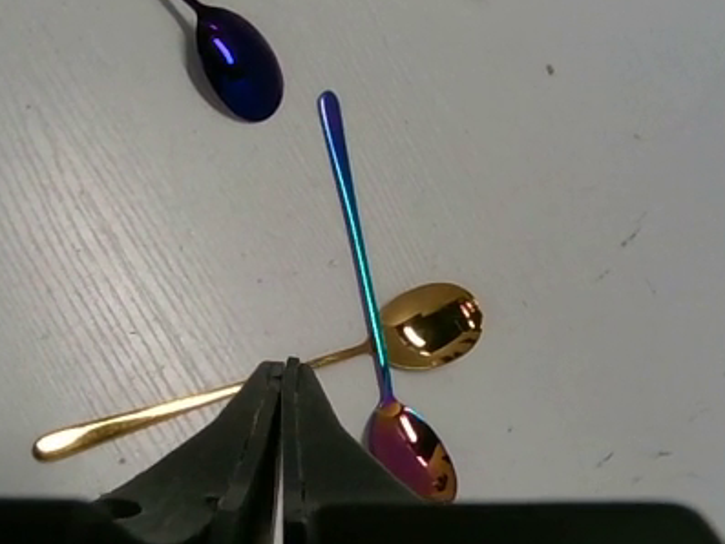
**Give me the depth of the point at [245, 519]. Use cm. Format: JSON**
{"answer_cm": 7.5}

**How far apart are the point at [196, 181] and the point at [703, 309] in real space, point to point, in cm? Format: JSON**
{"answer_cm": 32.3}

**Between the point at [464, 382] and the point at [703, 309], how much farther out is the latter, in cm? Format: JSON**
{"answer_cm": 9.3}

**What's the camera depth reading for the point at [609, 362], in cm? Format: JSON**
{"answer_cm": 41.0}

